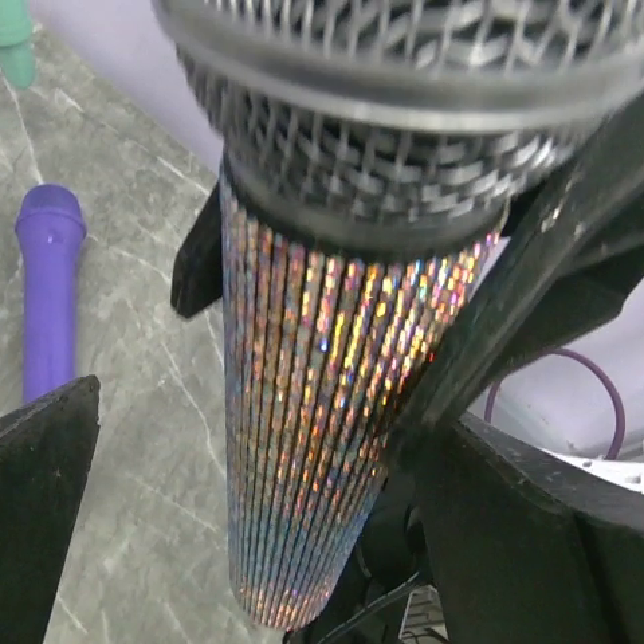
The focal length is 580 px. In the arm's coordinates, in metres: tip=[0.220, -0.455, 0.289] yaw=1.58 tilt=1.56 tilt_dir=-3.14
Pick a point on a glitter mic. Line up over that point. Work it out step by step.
Glitter mic: at (373, 242)
Where the gripper would land: (23, 601)
Error right in the picture ≈ -0.021 m (measured in the arm's xy plane; from this camera angle, the point appears right of the landing spot)
Error up in the picture ≈ -0.023 m (measured in the arm's xy plane; from this camera angle, the point appears above the landing spot)
Picture right, in the arm's axes = (cos(yaw), sin(yaw)) = (cos(1.58), sin(1.58)) = (-0.009, 1.000)
Picture up, in the arm's axes = (-sin(yaw), cos(yaw)) = (-1.000, -0.009)
Move = error right · picture right + error up · picture up = -0.021 · (-0.009, 1.000) + (-0.023) · (-1.000, -0.009) = (0.023, -0.021) m
Goal = tip + move = (0.220, -0.455) + (0.023, -0.021) = (0.243, -0.476) m
Distance to move = √(0.023² + (-0.021)²) = 0.031 m
Lined up already (within 0.02 m)? 0.031 ≥ 0.02, so no
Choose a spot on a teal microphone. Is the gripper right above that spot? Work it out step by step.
Teal microphone: at (6, 30)
Where the gripper would land: (23, 601)
Error right in the picture ≈ -0.123 m
Error up in the picture ≈ 0.298 m
Picture right, in the arm's axes = (cos(yaw), sin(yaw)) = (cos(1.58), sin(1.58)) = (-0.009, 1.000)
Picture up, in the arm's axes = (-sin(yaw), cos(yaw)) = (-1.000, -0.009)
Move = error right · picture right + error up · picture up = -0.123 · (-0.009, 1.000) + 0.298 · (-1.000, -0.009) = (-0.297, -0.126) m
Goal = tip + move = (0.220, -0.455) + (-0.297, -0.126) = (-0.077, -0.581) m
Distance to move = √((-0.297)² + (-0.126)²) = 0.323 m
Lined up (within 0.02 m)? 0.323 ≥ 0.02, so no
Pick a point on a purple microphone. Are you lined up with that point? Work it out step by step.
Purple microphone: at (48, 224)
Where the gripper would land: (23, 601)
Error right in the picture ≈ -0.057 m (measured in the arm's xy plane; from this camera angle, the point appears right of the landing spot)
Error up in the picture ≈ 0.233 m
Picture right, in the arm's axes = (cos(yaw), sin(yaw)) = (cos(1.58), sin(1.58)) = (-0.009, 1.000)
Picture up, in the arm's axes = (-sin(yaw), cos(yaw)) = (-1.000, -0.009)
Move = error right · picture right + error up · picture up = -0.057 · (-0.009, 1.000) + 0.233 · (-1.000, -0.009) = (-0.232, -0.059) m
Goal = tip + move = (0.220, -0.455) + (-0.232, -0.059) = (-0.012, -0.514) m
Distance to move = √((-0.232)² + (-0.059)²) = 0.239 m
Lined up (within 0.02 m)? 0.239 ≥ 0.02, so no
